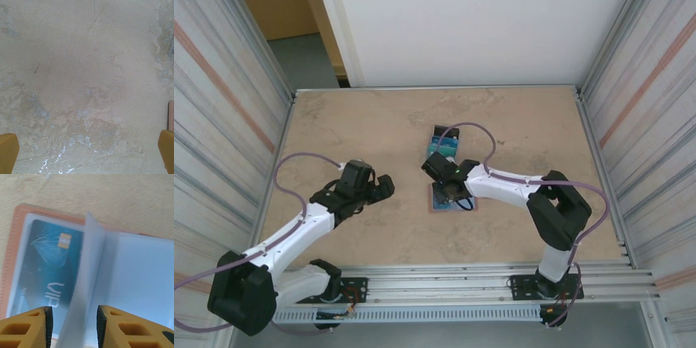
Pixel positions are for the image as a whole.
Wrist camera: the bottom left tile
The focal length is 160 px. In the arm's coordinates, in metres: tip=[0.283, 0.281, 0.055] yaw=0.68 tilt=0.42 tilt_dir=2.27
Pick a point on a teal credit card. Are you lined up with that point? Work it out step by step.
Teal credit card: pixel (46, 269)
Spot straight below the gripper: (75, 312)
Error right in the image ≈ -0.023 m
Error up in the image ≈ 0.022 m
Image right, in the arm's axes = (cos(yaw), sin(yaw)) = (cos(0.68), sin(0.68)) = (0.778, 0.629)
Image up, in the arm's axes = (-sin(yaw), cos(yaw)) = (-0.629, 0.778)
Move = error right · image right + error up · image up = -0.023 · (0.778, 0.629) + 0.022 · (-0.629, 0.778) = (-0.032, 0.003) m
Goal = tip + move = (0.283, 0.281) + (-0.032, 0.003) = (0.251, 0.284) m
Distance to move = √((-0.032)² + 0.003²) = 0.032 m
Lined up (within 0.02 m)? 0.032 ≥ 0.02, so no
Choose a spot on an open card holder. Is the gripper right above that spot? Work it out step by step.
Open card holder: pixel (7, 281)
Spot straight below the gripper: (75, 312)
Error right in the image ≈ -0.059 m
Error up in the image ≈ 0.010 m
Image right, in the arm's axes = (cos(yaw), sin(yaw)) = (cos(0.68), sin(0.68)) = (0.778, 0.629)
Image up, in the arm's axes = (-sin(yaw), cos(yaw)) = (-0.629, 0.778)
Move = error right · image right + error up · image up = -0.059 · (0.778, 0.629) + 0.010 · (-0.629, 0.778) = (-0.052, -0.029) m
Goal = tip + move = (0.283, 0.281) + (-0.052, -0.029) = (0.231, 0.252) m
Distance to move = √((-0.052)² + (-0.029)²) = 0.060 m
Lined up (within 0.02 m)? 0.060 ≥ 0.02, so no
